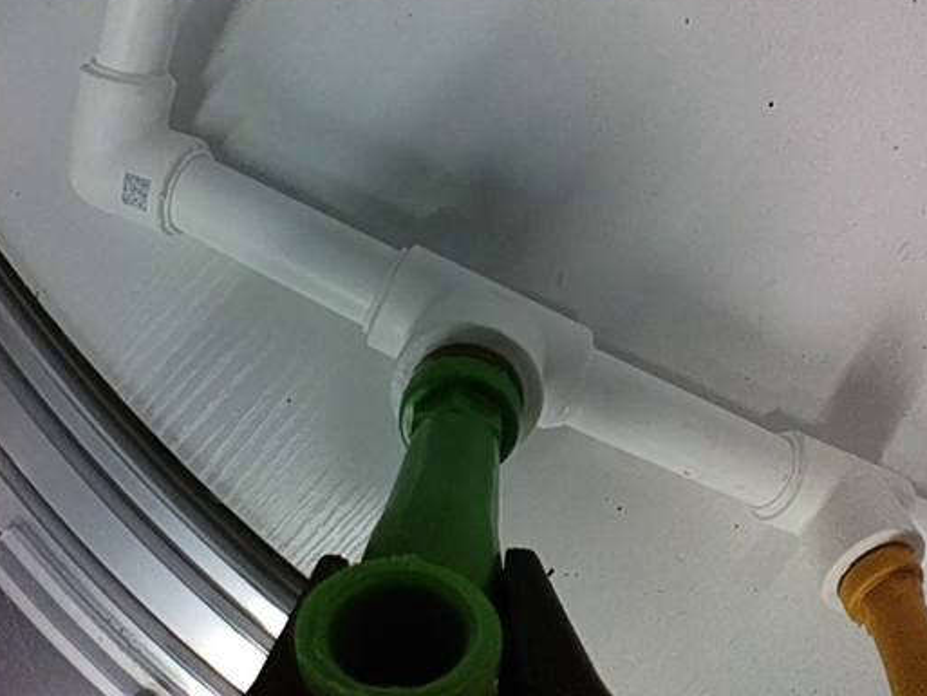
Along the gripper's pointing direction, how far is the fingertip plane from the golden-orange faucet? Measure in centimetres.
It's 1.4 centimetres.
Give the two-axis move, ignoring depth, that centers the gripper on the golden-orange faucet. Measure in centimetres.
Slide 13.1 centimetres right and 5.7 centimetres down.
